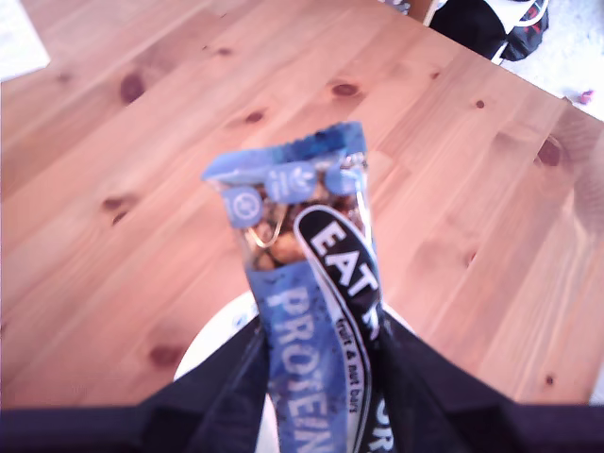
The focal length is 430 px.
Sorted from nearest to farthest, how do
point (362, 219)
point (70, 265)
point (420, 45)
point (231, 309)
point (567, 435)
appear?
point (567, 435), point (362, 219), point (231, 309), point (70, 265), point (420, 45)

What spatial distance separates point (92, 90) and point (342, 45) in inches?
11.20

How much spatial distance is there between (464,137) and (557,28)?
62.73 inches

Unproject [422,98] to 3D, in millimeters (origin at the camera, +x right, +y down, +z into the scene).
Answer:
(128, -150, 484)

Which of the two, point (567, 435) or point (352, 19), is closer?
point (567, 435)

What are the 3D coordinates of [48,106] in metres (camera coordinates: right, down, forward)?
(-0.268, -0.129, 0.441)

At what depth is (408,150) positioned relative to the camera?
44.9 cm

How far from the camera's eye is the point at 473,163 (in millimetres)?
447

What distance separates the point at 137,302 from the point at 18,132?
225 millimetres

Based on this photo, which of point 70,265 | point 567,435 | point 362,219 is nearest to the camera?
point 567,435

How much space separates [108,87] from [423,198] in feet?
1.152

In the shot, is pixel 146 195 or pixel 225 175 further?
pixel 146 195

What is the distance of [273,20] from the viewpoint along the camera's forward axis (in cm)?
52.5

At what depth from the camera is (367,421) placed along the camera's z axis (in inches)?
4.77

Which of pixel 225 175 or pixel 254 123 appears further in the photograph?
pixel 254 123

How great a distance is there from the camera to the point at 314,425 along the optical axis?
0.125 meters

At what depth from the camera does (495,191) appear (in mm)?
433

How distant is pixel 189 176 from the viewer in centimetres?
41.5

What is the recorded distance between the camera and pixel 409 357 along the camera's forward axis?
0.098 m

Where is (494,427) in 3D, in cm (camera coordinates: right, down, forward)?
(2.6, 2.7, 6.0)

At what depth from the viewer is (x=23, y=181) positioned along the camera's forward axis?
0.400 m

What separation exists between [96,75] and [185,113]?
0.110 m

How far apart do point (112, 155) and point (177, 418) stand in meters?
0.406
